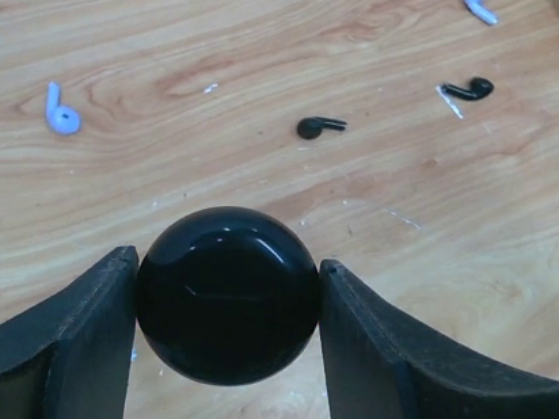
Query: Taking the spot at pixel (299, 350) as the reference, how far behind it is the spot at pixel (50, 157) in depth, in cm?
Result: roughly 14.3 cm
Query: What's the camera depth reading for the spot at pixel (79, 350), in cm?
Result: roughly 8.8 cm
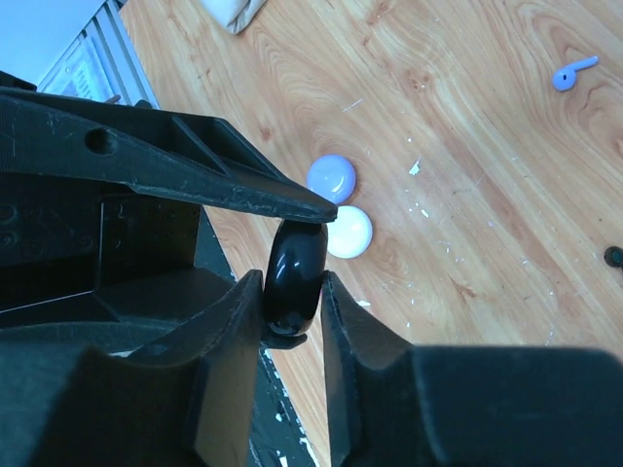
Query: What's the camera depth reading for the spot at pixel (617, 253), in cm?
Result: roughly 26.4 cm
